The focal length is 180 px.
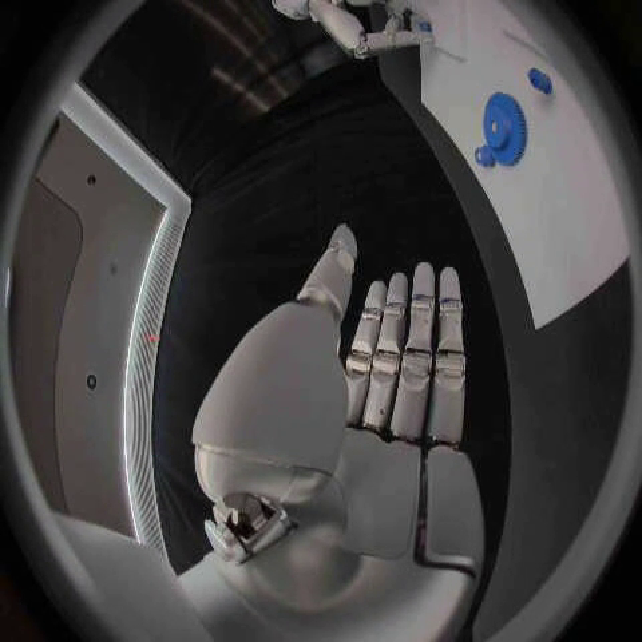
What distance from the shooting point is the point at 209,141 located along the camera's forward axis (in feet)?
3.382

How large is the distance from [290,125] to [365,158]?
0.697 meters

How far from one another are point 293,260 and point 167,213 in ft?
4.950

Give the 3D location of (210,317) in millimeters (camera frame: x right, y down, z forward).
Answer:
(-654, -19, 946)

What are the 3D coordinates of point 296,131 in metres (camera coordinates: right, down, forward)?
(-0.199, -1.151, 1.085)

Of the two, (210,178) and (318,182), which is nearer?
(318,182)

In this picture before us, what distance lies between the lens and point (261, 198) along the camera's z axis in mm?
1017

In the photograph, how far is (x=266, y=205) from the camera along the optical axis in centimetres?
98.2

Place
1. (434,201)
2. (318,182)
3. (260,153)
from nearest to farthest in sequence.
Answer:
(434,201), (318,182), (260,153)

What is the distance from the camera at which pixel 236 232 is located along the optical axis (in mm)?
1030

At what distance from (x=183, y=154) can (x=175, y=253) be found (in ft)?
2.394

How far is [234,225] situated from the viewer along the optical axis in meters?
1.052

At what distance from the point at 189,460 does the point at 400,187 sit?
5.397 feet

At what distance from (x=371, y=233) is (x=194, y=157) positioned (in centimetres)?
163.1

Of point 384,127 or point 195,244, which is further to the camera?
point 195,244

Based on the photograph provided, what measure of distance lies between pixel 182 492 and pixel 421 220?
5.880ft

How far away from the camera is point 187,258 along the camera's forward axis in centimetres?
120.7

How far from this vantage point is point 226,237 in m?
1.055

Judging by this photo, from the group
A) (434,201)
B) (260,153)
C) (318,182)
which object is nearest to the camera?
(434,201)

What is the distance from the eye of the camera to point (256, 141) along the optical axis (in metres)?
1.116

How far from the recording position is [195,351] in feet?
3.083

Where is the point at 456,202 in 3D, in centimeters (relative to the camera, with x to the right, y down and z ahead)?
(58.1, -41.3, 59.7)

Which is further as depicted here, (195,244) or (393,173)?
(195,244)
